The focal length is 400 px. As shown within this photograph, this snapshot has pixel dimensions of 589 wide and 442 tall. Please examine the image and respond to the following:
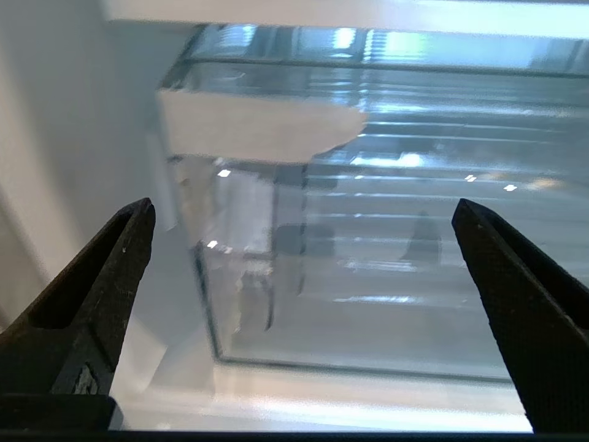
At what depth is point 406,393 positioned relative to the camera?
18.6 centimetres

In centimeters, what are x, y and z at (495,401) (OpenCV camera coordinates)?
(9.3, 8.4, 19.0)

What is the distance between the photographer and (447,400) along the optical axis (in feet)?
0.613

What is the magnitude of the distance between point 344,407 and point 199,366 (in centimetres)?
7.0

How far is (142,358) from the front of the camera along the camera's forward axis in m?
0.176

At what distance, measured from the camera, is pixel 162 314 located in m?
0.170

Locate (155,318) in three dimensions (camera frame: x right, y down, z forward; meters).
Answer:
(-0.061, 0.043, 0.170)

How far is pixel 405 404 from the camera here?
0.186 meters

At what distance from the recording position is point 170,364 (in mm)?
182

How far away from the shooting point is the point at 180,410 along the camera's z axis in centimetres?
18.5

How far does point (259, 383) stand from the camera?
0.610 ft

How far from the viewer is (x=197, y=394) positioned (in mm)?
184

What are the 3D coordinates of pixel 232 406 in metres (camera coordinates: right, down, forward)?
(-0.030, 0.087, 0.185)
